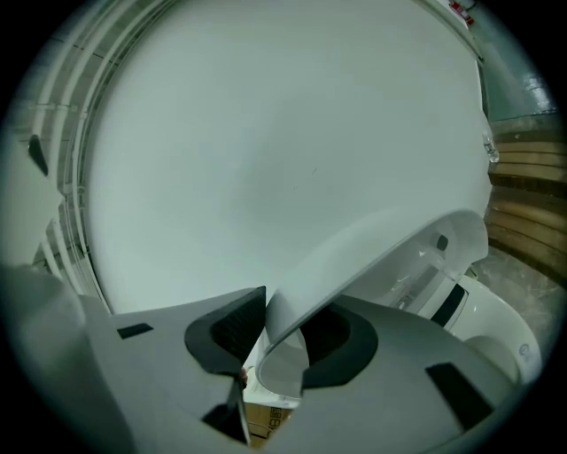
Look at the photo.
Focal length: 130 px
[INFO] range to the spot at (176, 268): 18.2 in
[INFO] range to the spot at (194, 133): 13.0 in
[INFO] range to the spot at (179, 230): 16.4 in
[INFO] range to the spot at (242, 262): 16.8 in
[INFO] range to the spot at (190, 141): 13.3 in
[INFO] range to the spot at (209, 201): 15.0 in
